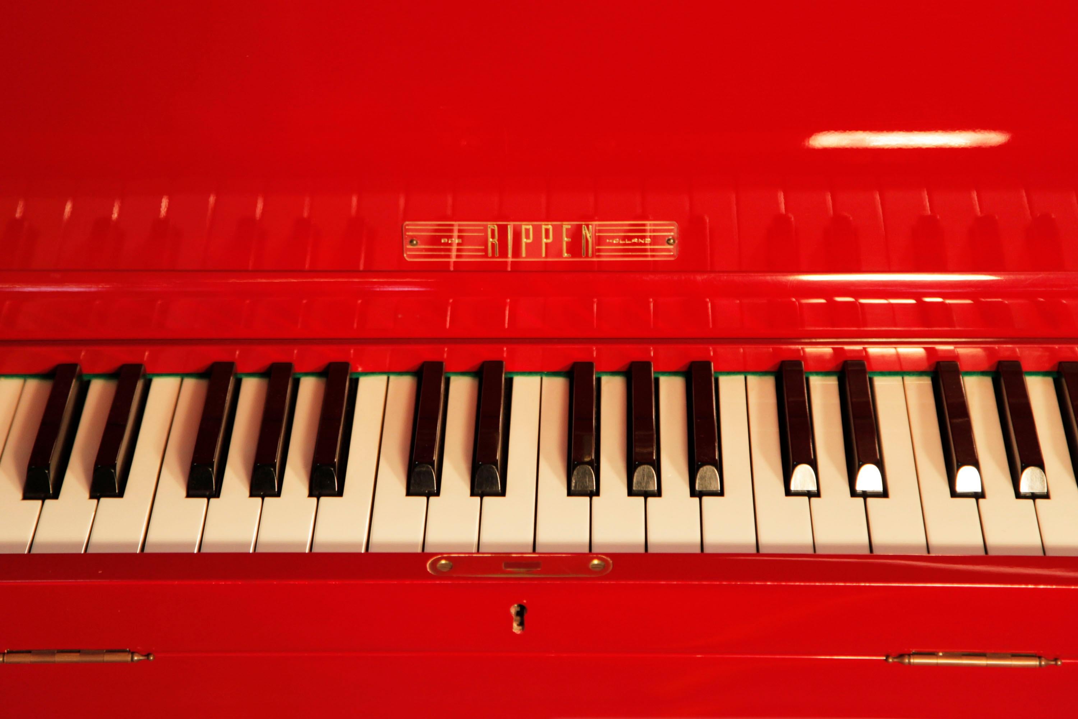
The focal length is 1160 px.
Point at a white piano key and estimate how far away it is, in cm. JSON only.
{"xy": [769, 476], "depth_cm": 51.3}
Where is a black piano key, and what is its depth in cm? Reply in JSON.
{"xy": [120, 433], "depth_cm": 52.1}
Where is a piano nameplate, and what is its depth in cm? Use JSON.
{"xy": [541, 239], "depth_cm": 50.9}
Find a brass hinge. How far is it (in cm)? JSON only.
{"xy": [969, 660], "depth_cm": 48.9}
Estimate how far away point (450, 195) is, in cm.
50.1
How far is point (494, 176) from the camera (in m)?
0.50
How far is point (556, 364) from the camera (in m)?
0.54
